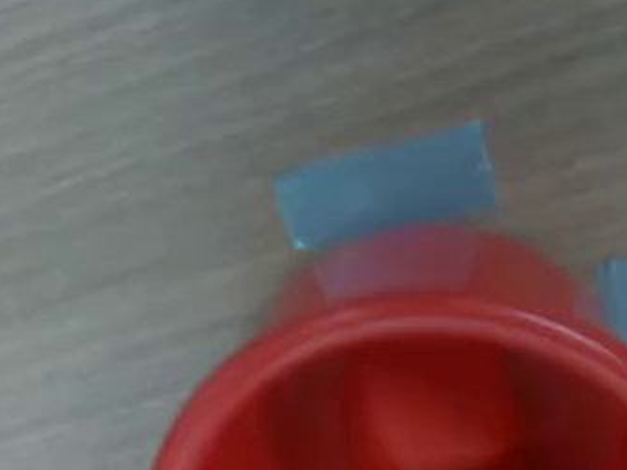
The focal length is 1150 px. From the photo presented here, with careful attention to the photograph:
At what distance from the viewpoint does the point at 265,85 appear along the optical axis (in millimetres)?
238

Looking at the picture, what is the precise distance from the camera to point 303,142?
241mm

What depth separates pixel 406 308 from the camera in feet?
0.56

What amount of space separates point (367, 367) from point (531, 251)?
4.1 centimetres

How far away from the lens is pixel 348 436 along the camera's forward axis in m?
0.25

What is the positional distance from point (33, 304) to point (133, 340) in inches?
0.95

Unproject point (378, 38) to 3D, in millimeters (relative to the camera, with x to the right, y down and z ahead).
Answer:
(13, -39, 234)

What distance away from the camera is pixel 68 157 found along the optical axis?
24.6cm

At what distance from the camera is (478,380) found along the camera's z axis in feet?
0.80

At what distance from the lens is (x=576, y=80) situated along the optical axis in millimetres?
233

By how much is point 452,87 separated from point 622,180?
0.126ft

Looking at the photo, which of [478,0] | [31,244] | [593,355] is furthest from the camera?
[31,244]

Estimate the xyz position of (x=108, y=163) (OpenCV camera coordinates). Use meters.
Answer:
(-0.044, -0.015, 0.246)

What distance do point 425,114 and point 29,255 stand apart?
9.2 cm

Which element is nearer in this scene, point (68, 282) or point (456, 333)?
point (456, 333)

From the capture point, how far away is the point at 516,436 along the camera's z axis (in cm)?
24.8

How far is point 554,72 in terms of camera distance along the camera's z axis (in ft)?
0.76

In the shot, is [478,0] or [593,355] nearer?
[593,355]

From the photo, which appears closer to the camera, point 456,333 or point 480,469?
point 456,333

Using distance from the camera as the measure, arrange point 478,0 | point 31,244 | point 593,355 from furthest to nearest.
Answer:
point 31,244 > point 478,0 > point 593,355

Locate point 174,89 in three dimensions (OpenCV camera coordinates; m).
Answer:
(-0.029, -0.030, 0.240)

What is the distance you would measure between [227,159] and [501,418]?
7.9 cm
